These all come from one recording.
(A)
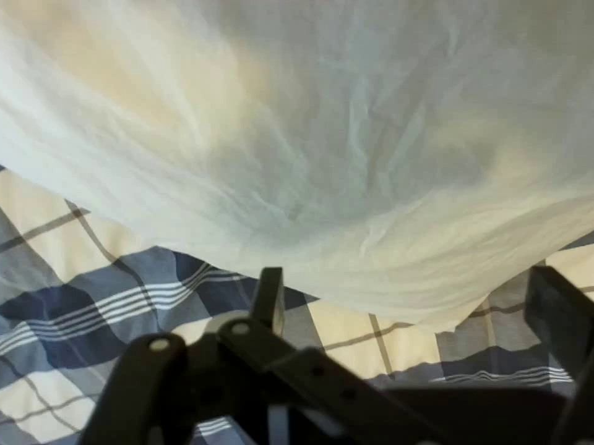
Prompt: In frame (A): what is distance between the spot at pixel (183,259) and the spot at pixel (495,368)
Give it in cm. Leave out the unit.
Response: 45

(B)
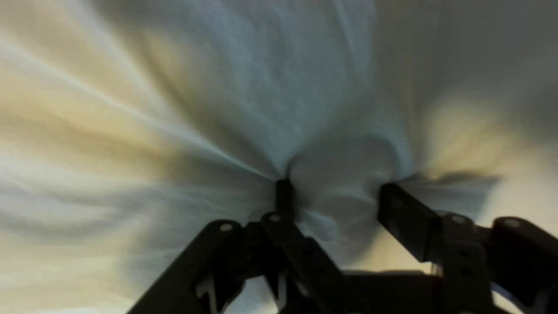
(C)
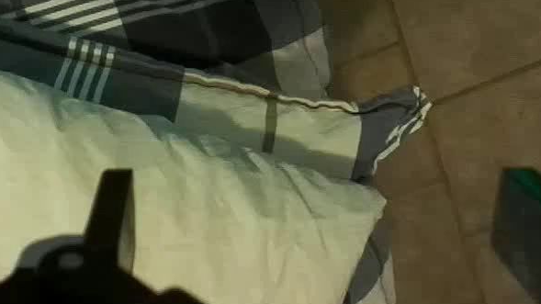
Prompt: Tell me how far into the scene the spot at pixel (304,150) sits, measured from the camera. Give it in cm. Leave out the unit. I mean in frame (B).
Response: 15

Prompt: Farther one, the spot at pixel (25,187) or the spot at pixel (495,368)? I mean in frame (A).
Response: spot at pixel (495,368)

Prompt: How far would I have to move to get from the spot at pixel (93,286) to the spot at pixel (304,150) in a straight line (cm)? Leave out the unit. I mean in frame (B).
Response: 13

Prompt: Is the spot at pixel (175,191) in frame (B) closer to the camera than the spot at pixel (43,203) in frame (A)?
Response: yes

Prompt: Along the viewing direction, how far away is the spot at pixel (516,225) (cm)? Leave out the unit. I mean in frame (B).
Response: 12

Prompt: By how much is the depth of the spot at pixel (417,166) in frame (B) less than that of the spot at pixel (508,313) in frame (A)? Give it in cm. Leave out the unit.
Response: 41

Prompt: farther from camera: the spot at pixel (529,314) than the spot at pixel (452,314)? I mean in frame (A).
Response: no

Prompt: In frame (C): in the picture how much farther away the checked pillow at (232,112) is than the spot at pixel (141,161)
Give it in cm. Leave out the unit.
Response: 11

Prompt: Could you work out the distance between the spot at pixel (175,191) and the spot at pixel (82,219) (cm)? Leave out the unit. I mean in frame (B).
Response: 5

